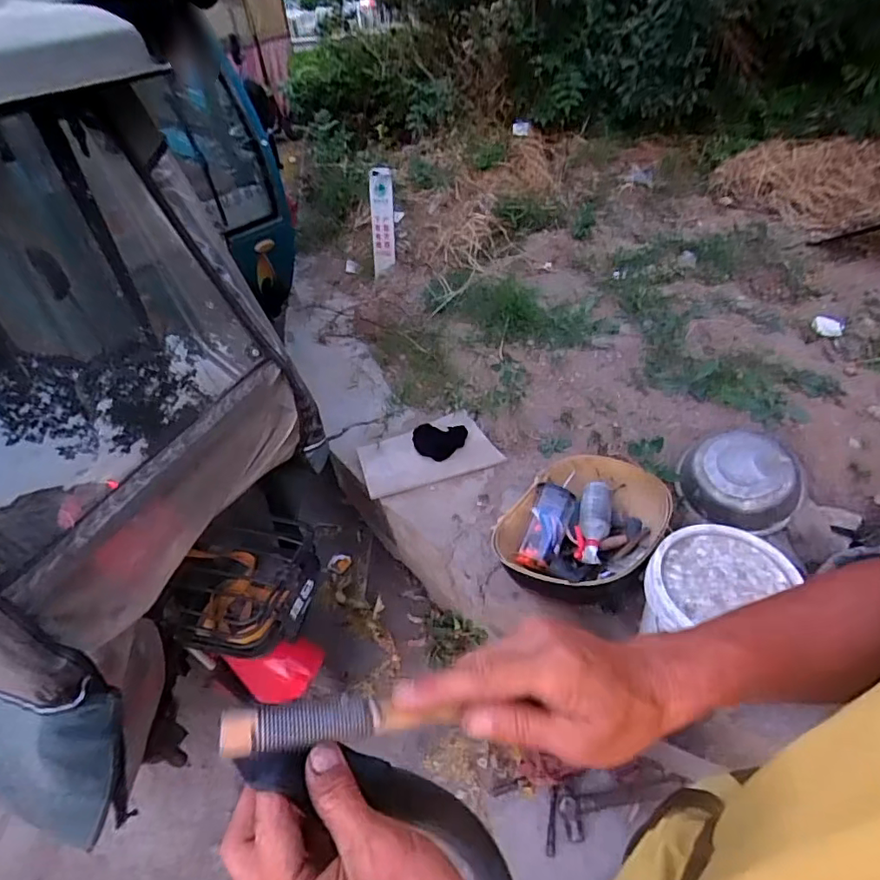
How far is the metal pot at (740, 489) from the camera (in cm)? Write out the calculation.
Endpoints: (676, 484), (805, 484)
Actual span ≈ 30.8 cm
Apparent span = 805 − 676 = 129 px
Focal length ≈ 530 px
Depth = focal length × actual span / apparent span = 530 × 30.8 / 129 = 126.5 cm
